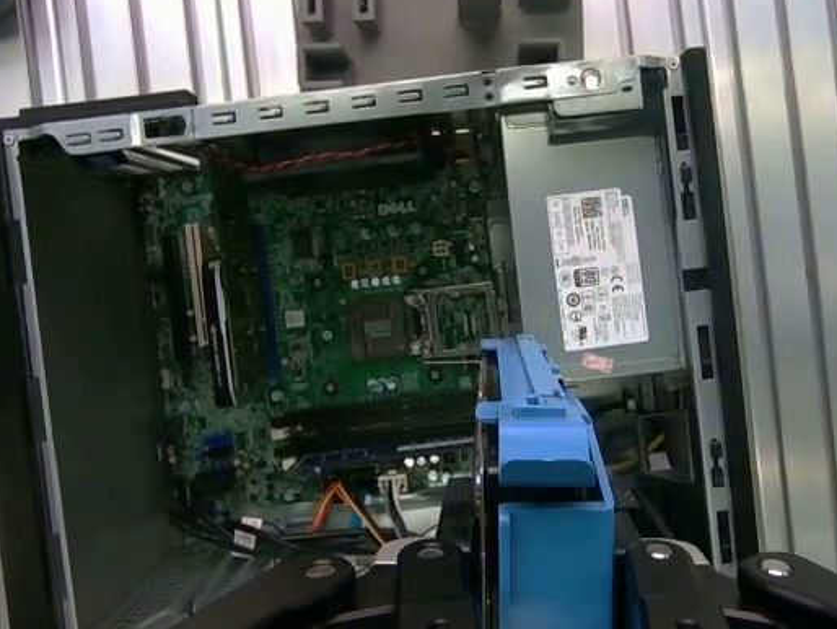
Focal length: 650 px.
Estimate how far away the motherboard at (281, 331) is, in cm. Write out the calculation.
True size ~ 24.4 cm
Opposite edges: (159, 342), (499, 312)
Size in pixels = sqrt((499 - 159)**2 + (342 - 312)**2) = 341 px
Depth = focal length * true size / size in pixels = 650 * 24.4 / 341 = 46.5 cm
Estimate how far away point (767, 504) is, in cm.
49.0
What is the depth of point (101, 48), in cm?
47.5
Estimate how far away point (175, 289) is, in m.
0.45
